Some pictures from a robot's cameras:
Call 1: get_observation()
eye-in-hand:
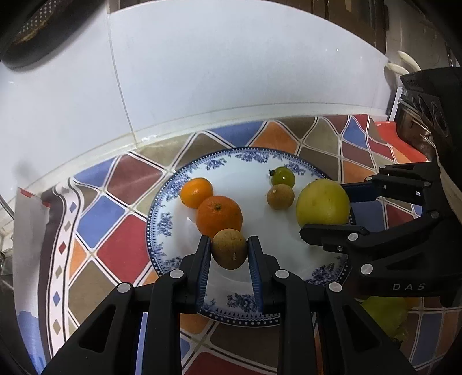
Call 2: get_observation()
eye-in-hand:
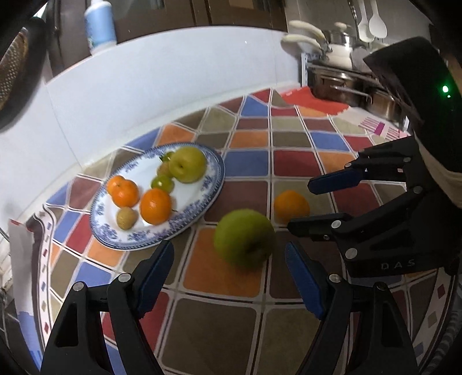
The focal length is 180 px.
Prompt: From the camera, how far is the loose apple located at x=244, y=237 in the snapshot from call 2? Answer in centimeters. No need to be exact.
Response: 13

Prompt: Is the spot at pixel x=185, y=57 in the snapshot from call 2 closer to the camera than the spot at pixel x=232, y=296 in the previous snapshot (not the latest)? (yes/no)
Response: no

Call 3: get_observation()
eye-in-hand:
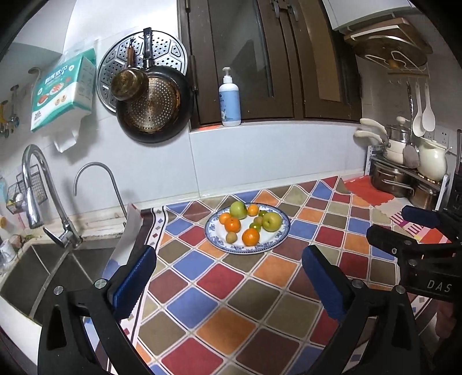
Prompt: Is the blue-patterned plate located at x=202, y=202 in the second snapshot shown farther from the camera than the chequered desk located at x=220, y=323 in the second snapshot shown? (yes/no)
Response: yes

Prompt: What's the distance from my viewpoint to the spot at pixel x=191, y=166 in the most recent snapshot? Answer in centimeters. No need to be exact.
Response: 53

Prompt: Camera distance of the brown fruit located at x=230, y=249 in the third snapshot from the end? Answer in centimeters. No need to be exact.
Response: 11

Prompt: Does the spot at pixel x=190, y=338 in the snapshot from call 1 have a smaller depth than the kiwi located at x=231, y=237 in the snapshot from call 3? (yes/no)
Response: yes

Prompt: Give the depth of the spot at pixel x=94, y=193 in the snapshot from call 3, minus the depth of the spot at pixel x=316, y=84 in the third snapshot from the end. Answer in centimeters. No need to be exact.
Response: 24

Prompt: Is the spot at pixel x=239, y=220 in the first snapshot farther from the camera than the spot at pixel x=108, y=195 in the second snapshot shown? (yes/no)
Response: no

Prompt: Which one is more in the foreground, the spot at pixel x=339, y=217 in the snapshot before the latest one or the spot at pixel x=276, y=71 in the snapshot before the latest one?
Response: spot at pixel x=339, y=217 in the snapshot before the latest one

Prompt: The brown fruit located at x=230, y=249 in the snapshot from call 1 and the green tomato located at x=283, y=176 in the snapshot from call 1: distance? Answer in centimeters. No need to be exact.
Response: 12

